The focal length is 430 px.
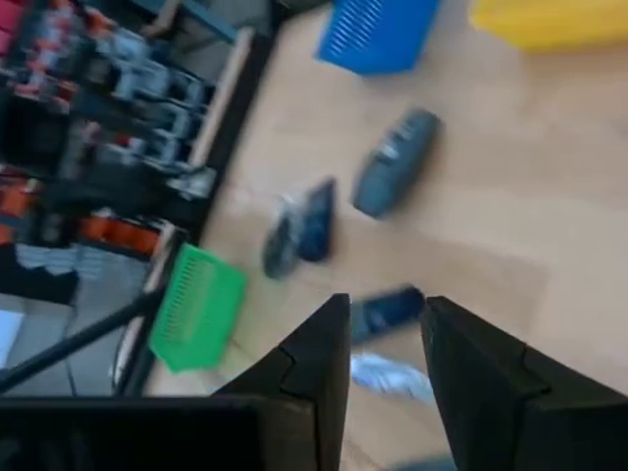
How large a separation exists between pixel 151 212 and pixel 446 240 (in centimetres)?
48.9

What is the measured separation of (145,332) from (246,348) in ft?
0.949

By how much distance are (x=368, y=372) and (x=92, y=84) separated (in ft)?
1.127

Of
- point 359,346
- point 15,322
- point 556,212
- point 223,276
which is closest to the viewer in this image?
point 556,212

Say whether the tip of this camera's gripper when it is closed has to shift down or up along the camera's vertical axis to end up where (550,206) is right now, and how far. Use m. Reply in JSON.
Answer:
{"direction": "up", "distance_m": 0.040}

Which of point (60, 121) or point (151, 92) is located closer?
point (60, 121)

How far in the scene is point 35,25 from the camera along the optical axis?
6.135 feet

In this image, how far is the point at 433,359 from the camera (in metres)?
0.093

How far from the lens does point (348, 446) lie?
1.170ft

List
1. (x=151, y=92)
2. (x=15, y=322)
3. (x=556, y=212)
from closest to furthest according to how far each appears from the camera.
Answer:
(x=556, y=212)
(x=151, y=92)
(x=15, y=322)

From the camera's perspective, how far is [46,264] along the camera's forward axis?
249.7cm

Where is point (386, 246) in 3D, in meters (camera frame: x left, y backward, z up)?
(-0.068, -0.392, -0.010)

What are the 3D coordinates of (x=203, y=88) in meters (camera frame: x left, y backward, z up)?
(0.584, -2.298, 0.783)

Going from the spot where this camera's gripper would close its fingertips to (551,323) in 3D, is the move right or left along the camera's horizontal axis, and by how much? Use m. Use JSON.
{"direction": "right", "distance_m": 0.135}

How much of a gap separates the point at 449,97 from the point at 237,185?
383 mm

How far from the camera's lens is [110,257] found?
2.693 m

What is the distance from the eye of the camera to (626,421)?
0.122ft

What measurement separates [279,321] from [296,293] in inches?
1.56

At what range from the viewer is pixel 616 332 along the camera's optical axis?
23.2cm

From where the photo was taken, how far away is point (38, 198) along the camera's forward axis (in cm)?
39.2

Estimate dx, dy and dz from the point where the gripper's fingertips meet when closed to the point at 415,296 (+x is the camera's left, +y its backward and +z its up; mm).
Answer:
(-63, -224, -29)

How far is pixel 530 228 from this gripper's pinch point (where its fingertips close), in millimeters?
229

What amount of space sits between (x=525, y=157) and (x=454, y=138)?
7.4 cm

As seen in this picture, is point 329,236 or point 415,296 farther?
point 329,236

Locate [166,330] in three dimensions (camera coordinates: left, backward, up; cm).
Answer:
(20.4, -60.3, -13.2)

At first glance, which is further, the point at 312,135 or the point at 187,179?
the point at 187,179

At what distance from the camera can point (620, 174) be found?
25.5 cm
